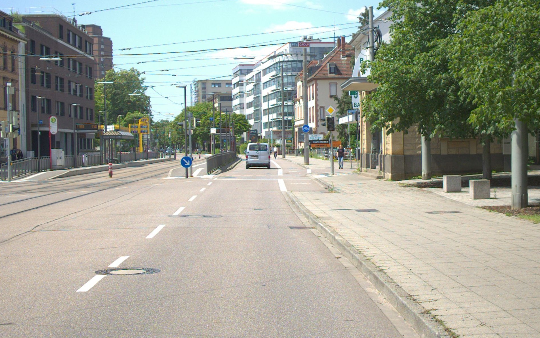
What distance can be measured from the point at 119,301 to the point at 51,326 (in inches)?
55.7

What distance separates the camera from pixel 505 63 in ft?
67.1

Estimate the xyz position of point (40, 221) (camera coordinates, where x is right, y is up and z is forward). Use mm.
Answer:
(-5061, -1141, 21410)

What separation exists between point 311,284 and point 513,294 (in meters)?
2.66

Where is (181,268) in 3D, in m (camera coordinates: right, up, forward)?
(-1.13, -1.27, 12.48)

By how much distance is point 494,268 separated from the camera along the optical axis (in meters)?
11.2

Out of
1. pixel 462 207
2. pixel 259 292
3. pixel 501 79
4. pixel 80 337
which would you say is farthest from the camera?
pixel 462 207

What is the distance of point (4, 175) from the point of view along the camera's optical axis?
49.1 meters

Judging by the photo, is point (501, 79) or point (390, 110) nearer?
point (501, 79)

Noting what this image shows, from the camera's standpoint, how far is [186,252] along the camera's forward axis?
14.6m

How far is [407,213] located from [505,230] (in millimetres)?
5234

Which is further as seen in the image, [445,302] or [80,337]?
[445,302]

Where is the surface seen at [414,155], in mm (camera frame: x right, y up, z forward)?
(5857, 536, 39305)

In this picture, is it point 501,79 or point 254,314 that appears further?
point 501,79

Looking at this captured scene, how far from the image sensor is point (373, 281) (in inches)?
450

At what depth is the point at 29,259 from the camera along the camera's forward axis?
45.5 ft

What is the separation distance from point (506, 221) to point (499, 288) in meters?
9.03

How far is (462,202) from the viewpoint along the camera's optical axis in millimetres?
25356

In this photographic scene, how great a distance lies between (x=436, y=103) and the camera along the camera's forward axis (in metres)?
32.7

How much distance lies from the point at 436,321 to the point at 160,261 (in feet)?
19.0

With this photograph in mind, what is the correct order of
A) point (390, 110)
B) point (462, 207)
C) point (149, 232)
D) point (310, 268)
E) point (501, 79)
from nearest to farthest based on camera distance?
point (310, 268) < point (149, 232) < point (501, 79) < point (462, 207) < point (390, 110)

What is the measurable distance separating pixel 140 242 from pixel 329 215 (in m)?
6.46

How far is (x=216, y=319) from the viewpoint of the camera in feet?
28.4
